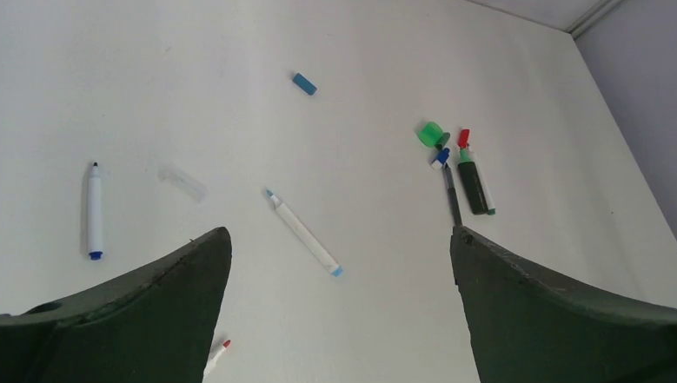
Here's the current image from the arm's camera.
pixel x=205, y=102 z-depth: 401 millimeters
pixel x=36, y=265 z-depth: 287 millimeters
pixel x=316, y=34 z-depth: 513 millimeters
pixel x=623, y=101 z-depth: 800 millimeters
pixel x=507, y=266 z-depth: 98 millimeters
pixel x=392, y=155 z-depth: 479 millimeters
